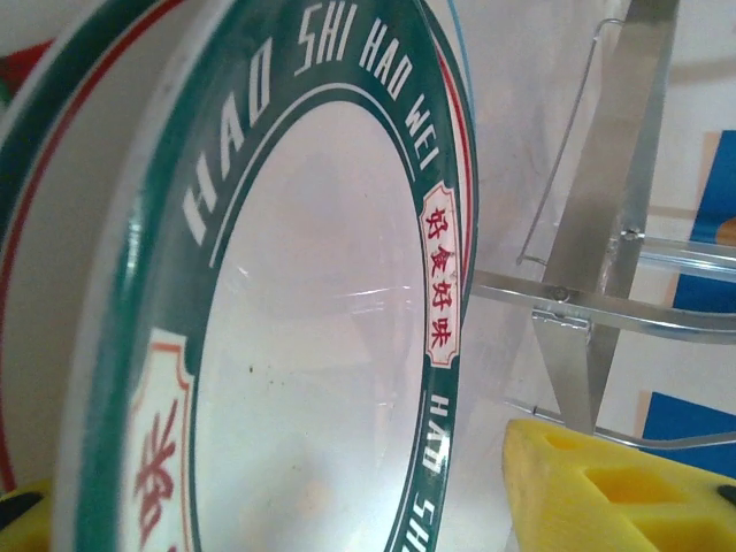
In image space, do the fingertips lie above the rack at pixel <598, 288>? no
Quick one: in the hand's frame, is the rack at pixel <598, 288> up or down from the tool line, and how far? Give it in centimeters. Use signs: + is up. -4.2
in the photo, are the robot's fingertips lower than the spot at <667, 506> no
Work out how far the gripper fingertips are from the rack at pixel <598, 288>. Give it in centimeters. 20.1
